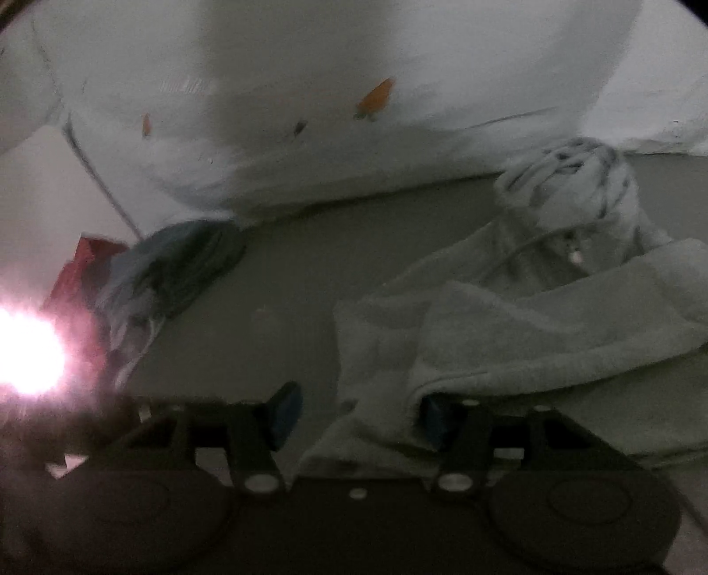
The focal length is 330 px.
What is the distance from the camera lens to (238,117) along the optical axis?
17.06 inches

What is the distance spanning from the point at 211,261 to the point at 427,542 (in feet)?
1.90

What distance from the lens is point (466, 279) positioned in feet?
0.95

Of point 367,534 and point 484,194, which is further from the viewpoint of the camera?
point 484,194

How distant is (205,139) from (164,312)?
1.005 feet

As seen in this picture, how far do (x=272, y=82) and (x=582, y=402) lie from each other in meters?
0.52

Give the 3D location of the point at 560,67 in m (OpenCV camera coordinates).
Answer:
(0.259, -0.313, 0.277)

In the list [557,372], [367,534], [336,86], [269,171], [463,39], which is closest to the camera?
[367,534]

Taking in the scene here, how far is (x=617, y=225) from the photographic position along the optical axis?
23.9 centimetres

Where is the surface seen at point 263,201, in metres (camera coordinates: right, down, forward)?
(-0.181, -0.199, 0.567)

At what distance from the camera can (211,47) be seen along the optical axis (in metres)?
0.34

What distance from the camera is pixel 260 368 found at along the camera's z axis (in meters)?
0.32

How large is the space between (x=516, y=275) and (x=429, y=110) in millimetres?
272

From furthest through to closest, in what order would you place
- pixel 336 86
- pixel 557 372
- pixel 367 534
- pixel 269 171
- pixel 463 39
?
pixel 269 171
pixel 336 86
pixel 463 39
pixel 557 372
pixel 367 534

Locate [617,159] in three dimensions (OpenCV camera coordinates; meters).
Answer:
(0.364, -0.213, 0.321)

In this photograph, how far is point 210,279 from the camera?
538 millimetres

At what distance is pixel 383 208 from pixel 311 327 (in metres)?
0.25

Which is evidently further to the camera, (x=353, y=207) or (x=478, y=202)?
(x=353, y=207)

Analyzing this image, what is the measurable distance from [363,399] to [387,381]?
0.02 metres

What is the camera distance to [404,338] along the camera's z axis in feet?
0.78

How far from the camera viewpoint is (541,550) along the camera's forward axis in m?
0.03

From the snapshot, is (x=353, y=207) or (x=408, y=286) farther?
(x=353, y=207)

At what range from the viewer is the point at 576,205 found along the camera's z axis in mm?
280
